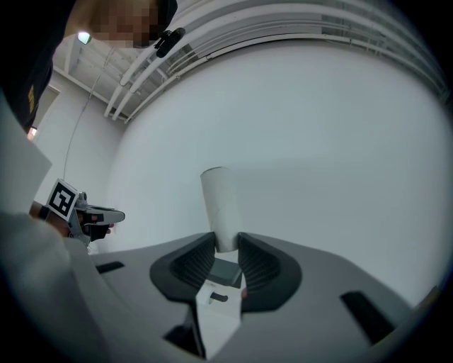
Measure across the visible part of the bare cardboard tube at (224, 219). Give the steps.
Real size ≈ 7.8 cm
Edge pixels: (214, 167), (231, 251)
Apparent size = sqrt((231 - 214)^2 + (251 - 167)^2) = 86 px
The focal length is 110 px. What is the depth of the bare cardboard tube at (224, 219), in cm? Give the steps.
Distance = focal length * real size / apparent size = 110 * 7.8 / 86 = 10.0 cm
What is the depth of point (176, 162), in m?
0.463
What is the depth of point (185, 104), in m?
0.590
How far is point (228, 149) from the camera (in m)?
0.363
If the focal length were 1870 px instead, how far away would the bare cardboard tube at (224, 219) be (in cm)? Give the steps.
Distance = focal length * real size / apparent size = 1870 * 7.8 / 86 = 169.6 cm
